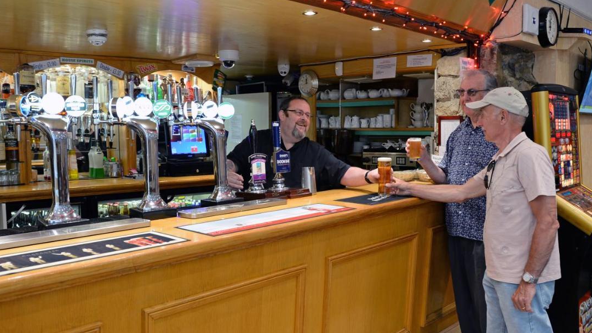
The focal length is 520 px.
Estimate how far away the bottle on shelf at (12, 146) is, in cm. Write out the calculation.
Edges: (10, 124), (12, 162)
Physical size ≈ 36.9 cm
Apparent size = sqrt((12 - 10)^2 + (162 - 124)^2) = 38 px
Distance = focal length * physical size / apparent size = 520 * 36.9 / 38 = 504.9 cm
